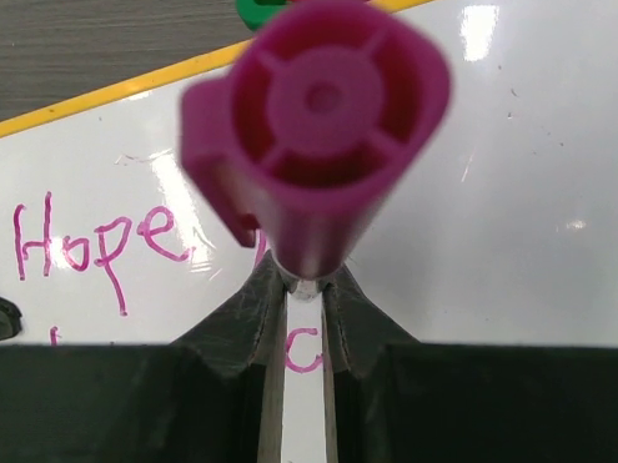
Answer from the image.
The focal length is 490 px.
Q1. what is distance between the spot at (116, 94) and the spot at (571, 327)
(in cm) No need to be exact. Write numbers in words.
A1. Eighteen centimetres

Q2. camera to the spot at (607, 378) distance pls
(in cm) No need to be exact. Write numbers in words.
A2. Three centimetres

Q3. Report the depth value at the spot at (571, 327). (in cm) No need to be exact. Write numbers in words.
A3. Seventeen centimetres

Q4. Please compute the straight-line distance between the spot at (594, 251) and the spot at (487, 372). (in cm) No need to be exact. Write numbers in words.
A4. Fifteen centimetres

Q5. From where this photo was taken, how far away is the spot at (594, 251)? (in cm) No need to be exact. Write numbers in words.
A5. Sixteen centimetres

